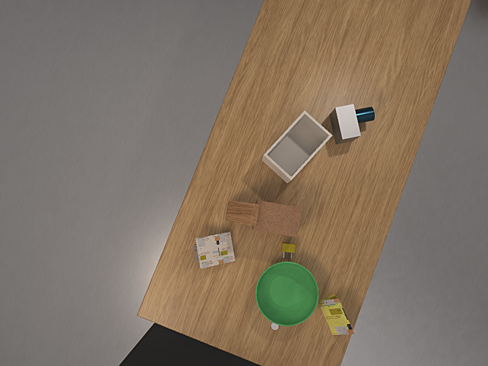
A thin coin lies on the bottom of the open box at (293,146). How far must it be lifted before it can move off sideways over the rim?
~8.3 cm
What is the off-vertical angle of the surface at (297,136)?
~90°
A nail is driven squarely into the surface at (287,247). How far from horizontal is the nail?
~89°
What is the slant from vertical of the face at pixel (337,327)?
~40°
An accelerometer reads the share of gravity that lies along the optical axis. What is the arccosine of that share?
~5°
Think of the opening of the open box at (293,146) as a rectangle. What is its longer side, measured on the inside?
~13.2 cm
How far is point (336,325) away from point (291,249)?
~21.2 cm
